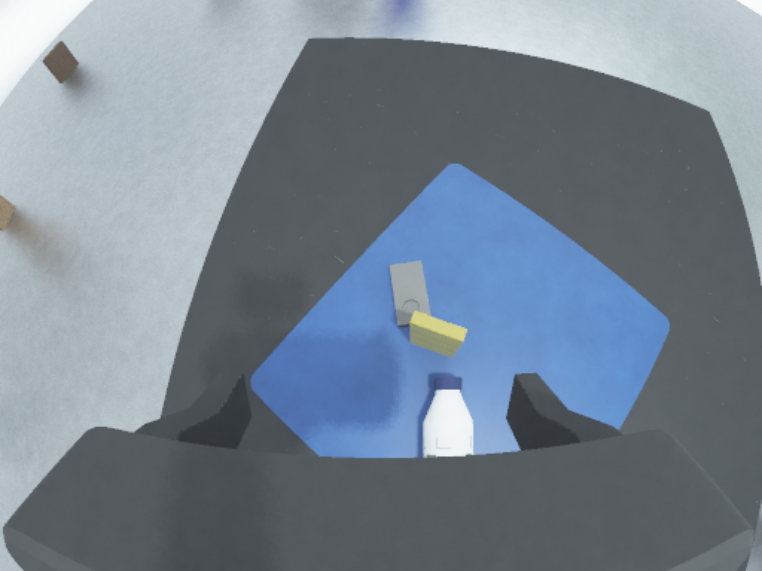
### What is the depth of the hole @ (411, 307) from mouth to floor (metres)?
0.005

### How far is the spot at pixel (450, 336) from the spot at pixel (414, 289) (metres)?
0.115

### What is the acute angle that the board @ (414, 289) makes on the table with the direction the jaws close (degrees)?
83

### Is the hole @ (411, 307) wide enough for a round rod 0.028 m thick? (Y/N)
N

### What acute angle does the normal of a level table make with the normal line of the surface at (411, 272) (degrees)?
0

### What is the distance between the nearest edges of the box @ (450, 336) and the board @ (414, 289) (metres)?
0.008

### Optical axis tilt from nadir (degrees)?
21

